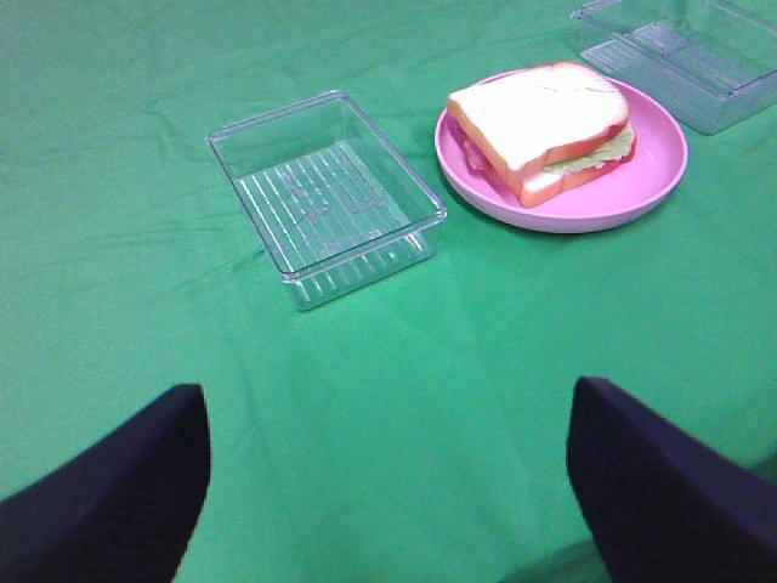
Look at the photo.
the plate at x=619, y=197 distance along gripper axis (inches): 15.2
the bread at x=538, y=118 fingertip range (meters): 0.434
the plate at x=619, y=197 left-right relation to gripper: right
